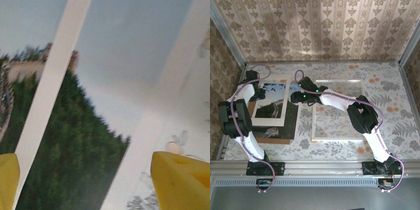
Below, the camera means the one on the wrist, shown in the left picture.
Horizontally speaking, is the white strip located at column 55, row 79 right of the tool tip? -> No.
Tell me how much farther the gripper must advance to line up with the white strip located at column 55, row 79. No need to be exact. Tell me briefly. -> Still 0.11 metres.
